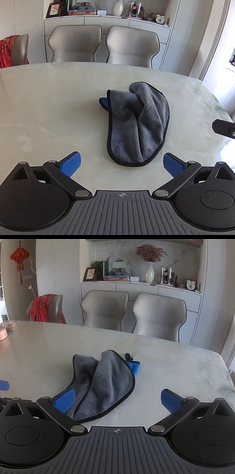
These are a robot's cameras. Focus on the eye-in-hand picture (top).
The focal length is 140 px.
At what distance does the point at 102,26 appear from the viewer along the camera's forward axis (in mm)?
1054

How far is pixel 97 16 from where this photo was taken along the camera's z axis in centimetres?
98.2

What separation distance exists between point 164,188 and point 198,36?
5.266ft

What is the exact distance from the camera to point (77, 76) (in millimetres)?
492

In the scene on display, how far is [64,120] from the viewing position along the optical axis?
0.329m

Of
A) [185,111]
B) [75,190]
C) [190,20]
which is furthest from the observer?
[190,20]

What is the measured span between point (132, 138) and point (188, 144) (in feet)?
0.523

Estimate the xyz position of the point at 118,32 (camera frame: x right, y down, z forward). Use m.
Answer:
(0.007, -0.708, 0.968)

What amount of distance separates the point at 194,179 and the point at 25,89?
53.2 cm

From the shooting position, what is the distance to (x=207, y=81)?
118.0 centimetres

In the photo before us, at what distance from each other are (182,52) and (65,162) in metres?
1.549

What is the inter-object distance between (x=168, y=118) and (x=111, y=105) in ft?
0.563

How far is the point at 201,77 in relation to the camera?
3.918 ft

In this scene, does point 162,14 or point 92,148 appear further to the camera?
point 162,14

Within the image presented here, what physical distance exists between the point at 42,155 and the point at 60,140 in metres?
0.057

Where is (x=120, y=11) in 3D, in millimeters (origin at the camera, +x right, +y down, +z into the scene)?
(20, -1086, 1060)

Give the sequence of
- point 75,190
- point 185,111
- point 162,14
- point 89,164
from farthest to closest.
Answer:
1. point 162,14
2. point 185,111
3. point 89,164
4. point 75,190

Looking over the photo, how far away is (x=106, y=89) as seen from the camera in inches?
17.69

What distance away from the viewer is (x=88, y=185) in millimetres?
222

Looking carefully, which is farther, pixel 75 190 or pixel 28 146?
pixel 28 146

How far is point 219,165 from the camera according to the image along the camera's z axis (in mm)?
74

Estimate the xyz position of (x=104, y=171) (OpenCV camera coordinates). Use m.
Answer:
(-0.026, 0.105, 0.247)
